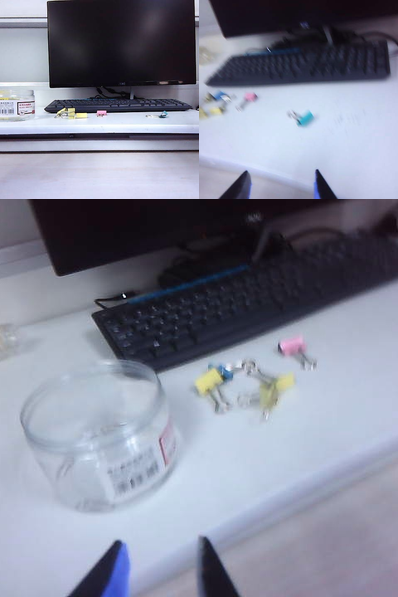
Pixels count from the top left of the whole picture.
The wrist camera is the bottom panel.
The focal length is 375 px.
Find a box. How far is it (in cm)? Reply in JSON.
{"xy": [103, 436], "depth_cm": 23.2}
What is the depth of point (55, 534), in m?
0.255
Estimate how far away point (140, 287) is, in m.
0.598
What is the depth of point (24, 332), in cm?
53.0
